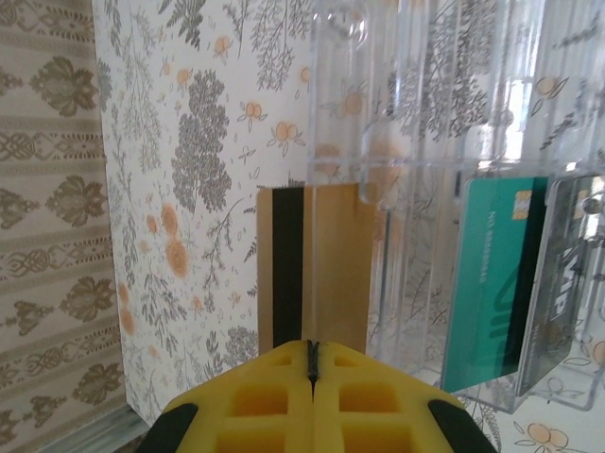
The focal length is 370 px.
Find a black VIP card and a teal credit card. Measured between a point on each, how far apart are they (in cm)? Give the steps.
Black VIP card: pixel (560, 269), depth ≈ 14.4 cm
Teal credit card: pixel (498, 245), depth ≈ 13.8 cm
Gap across the image ≈ 2.9 cm
Depth gap = 14.4 - 13.8 = 0.6 cm
Total distance = √(gap across the image² + depth gap²) = √(2.9² + 0.6²) = 3.0 cm
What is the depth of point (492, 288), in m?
0.143
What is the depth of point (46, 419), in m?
0.506
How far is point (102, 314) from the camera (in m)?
0.538
